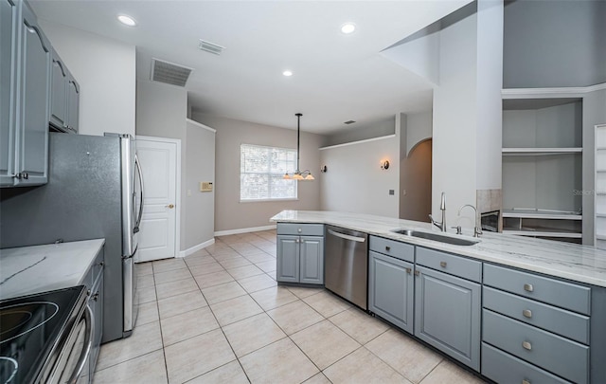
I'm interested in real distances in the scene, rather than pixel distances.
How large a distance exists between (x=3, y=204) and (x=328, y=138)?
7340mm

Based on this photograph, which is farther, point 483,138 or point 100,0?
point 483,138

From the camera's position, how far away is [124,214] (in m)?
1.99

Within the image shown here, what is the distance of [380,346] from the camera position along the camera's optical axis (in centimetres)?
201

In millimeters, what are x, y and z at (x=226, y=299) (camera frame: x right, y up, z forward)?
(-913, -1281, 2797)

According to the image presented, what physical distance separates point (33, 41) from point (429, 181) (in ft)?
23.5

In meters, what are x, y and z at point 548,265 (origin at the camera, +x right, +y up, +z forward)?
(1.47, -0.44, 1.39)

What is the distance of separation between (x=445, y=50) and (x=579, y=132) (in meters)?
2.35

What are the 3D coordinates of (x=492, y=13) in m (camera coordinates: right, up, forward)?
(2.70, 2.53, 3.33)

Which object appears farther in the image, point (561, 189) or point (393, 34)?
point (561, 189)

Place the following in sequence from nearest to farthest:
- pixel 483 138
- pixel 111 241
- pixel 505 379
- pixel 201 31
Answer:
pixel 505 379
pixel 111 241
pixel 201 31
pixel 483 138

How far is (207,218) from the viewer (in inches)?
199

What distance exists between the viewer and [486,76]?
3166 millimetres

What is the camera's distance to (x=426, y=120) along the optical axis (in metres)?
5.30

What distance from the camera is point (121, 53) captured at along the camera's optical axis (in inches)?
109

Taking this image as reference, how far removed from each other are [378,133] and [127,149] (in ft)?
19.5

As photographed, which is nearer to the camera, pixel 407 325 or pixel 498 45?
pixel 407 325

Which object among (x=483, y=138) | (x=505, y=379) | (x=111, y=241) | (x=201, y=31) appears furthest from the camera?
(x=483, y=138)

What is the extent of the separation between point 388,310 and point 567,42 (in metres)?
4.94

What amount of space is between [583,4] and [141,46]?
20.8ft

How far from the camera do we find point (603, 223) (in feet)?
9.78

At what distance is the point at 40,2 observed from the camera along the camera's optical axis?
2.16 meters

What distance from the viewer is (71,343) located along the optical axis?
0.93 meters
